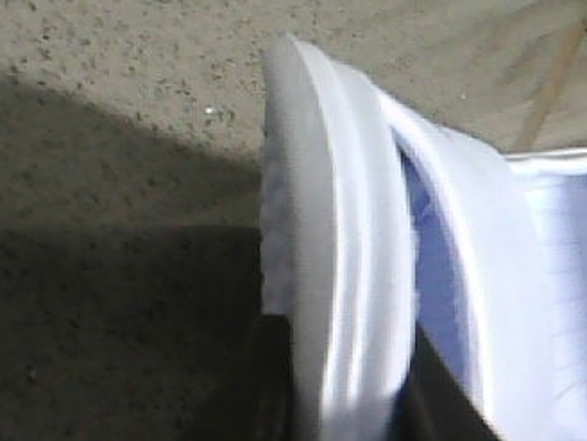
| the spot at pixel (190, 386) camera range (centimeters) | 25.1 |
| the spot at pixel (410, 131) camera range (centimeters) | 15.9 |
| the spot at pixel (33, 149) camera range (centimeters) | 22.4 |
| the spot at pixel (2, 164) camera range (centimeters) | 21.5 |
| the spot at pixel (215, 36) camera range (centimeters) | 30.8 |
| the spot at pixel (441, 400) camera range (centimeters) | 9.3 |
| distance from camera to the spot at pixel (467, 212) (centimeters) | 15.2 |
